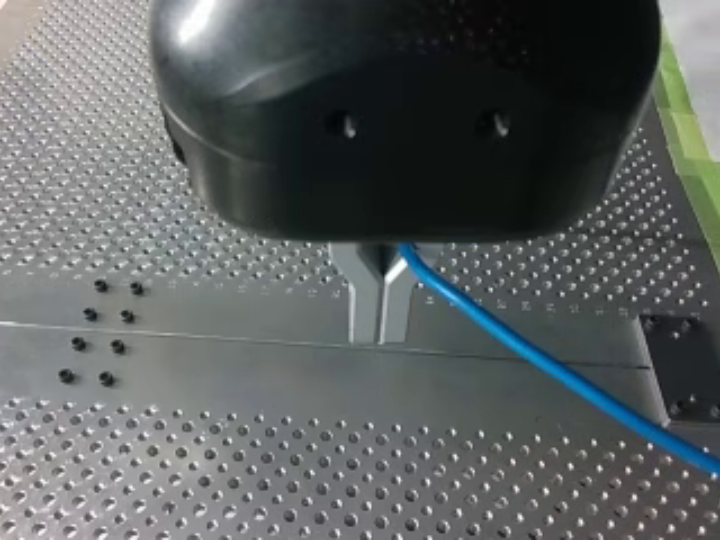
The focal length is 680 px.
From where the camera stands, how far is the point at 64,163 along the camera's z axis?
0.671m

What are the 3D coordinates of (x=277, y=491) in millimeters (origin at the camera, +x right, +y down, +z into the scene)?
(-55, 149, 455)

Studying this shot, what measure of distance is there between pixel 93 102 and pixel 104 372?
363 millimetres

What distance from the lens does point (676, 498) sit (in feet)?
1.553

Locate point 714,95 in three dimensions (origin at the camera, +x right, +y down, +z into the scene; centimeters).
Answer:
(40.8, -20.1, 81.7)

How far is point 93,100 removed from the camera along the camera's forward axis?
0.743 metres

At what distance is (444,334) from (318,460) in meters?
0.151

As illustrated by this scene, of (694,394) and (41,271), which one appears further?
(41,271)

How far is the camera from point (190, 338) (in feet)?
1.760

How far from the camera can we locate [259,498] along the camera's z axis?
1.481 ft

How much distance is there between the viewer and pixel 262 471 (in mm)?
464

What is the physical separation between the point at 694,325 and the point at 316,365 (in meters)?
0.311

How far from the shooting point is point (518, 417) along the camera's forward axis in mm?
507

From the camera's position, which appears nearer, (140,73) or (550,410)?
(550,410)

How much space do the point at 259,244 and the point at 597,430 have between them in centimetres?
31.8

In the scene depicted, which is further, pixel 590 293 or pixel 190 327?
pixel 590 293

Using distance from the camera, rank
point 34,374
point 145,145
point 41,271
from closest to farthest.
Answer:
1. point 34,374
2. point 41,271
3. point 145,145

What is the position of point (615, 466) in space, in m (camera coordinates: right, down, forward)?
(0.179, 0.138, 0.486)

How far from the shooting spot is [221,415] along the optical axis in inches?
19.37

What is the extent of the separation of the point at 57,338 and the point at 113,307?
1.95 inches

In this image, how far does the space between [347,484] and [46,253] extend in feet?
1.105

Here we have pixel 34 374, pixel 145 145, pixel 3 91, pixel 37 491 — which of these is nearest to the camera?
pixel 37 491

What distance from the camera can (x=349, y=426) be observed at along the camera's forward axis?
49.2cm
